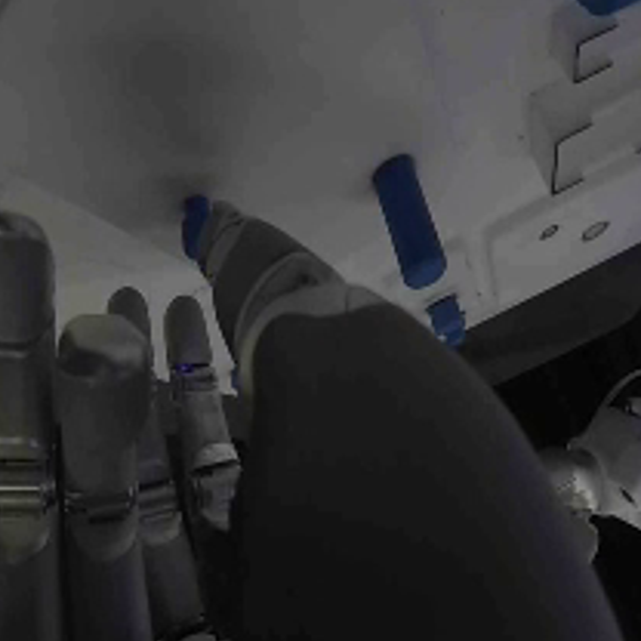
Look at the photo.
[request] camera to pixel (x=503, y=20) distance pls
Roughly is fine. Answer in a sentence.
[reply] Measured from the camera, pixel (x=503, y=20) is 122 mm away.
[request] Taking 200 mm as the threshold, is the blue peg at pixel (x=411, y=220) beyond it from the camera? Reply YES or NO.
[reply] NO.
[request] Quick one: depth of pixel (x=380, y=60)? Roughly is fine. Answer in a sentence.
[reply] In camera coordinates, pixel (x=380, y=60) has a depth of 114 mm.
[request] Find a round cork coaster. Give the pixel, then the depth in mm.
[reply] This photo doesn't show any round cork coaster.
